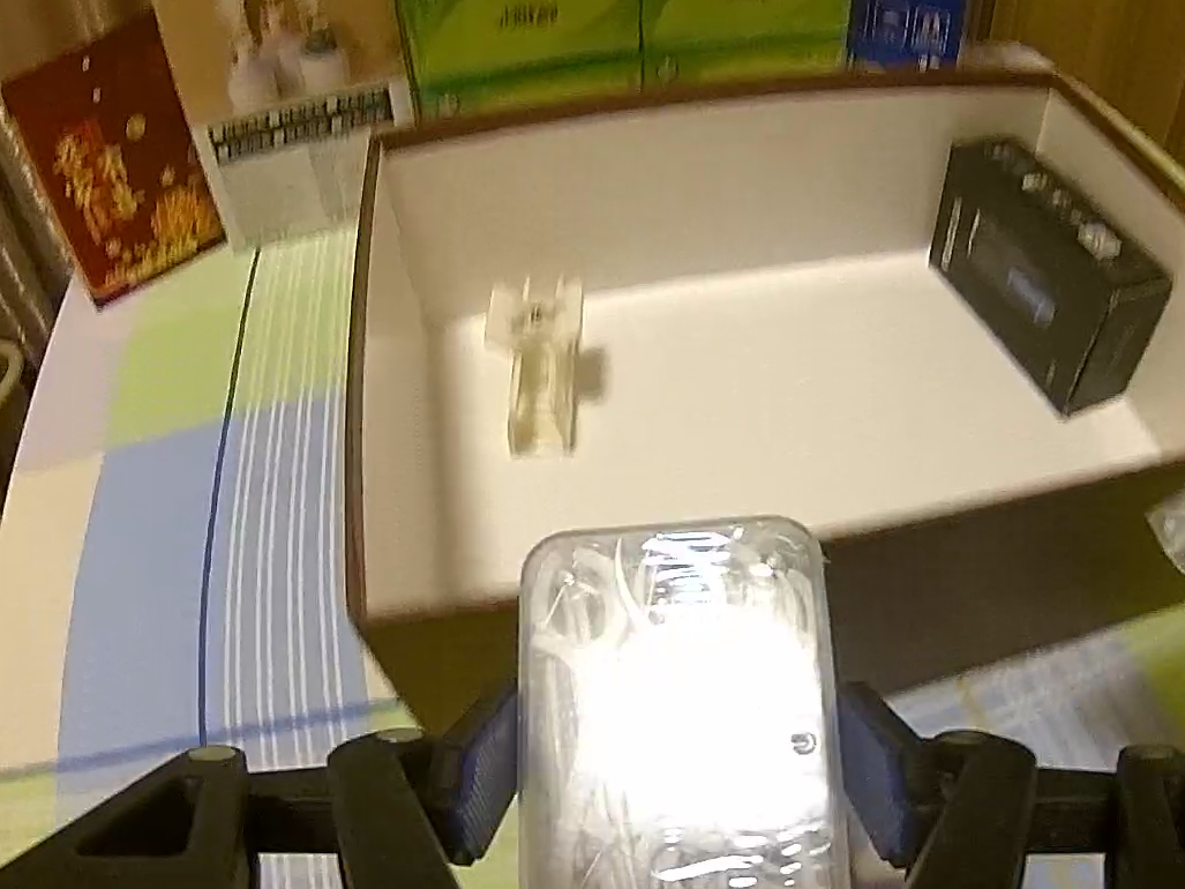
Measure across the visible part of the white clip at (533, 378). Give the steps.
Actual size ≈ 7.1 cm
Opposite edges: (533, 293), (533, 454)
Size in pixels = 454 - 293 = 161 px
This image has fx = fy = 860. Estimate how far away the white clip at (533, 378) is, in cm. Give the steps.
Depth = focal length · actual size / size in pixels = 860 · 7.1 / 161 = 37.9 cm
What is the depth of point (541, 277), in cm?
41.8
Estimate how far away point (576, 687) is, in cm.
14.1
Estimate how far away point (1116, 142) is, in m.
0.35
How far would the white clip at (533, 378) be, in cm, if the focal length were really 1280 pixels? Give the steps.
Depth = focal length · actual size / size in pixels = 1280 · 7.1 / 161 = 56.4 cm
